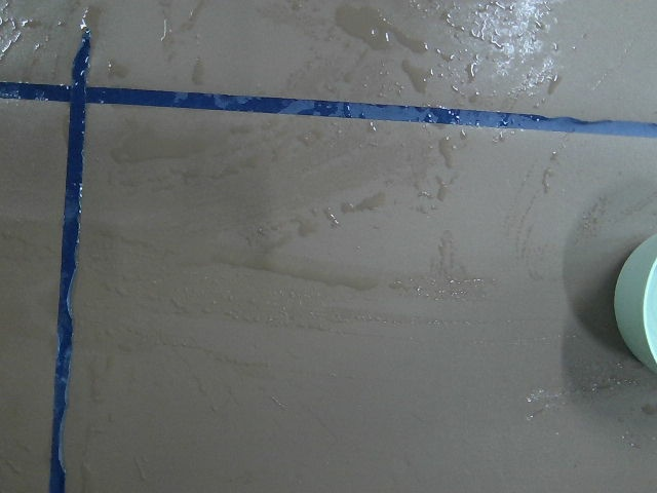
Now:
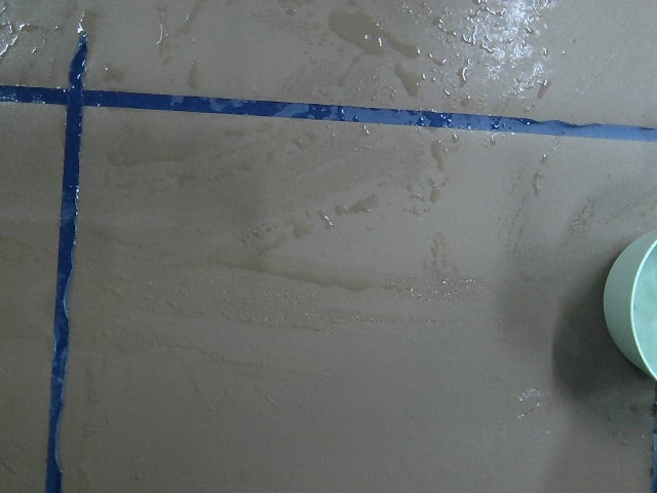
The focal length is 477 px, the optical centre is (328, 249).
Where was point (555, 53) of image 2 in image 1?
[566, 48]
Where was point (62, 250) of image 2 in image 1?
[65, 248]
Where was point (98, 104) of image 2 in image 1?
[101, 101]
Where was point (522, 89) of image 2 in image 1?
[531, 85]
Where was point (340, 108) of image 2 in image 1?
[346, 104]
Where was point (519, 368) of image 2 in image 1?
[528, 368]
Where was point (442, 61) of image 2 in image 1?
[450, 56]
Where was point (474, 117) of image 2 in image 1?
[483, 114]
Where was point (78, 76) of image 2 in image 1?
[81, 73]
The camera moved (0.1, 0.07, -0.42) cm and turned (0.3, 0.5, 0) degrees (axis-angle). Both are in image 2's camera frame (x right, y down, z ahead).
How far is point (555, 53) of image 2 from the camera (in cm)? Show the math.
Match in image 1: (566, 48)
Lens distortion: small
With the camera's turn undone = (566, 48) rotated by (-0.3, -0.5, 0) degrees = (560, 52)
Shift in x = 560 − 555 = 5 px, too small to triangulate
Depth by eye ≈ 31.9 cm
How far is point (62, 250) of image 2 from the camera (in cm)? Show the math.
Match in image 1: (65, 248)
Lens distortion: small
With the camera's turn undone = (65, 248) rotated by (-0.3, -0.5, 0) degrees = (60, 250)
Shift in x = 60 − 62 = -2 px, too small to triangulate
Depth by eye ≈ 30.1 cm
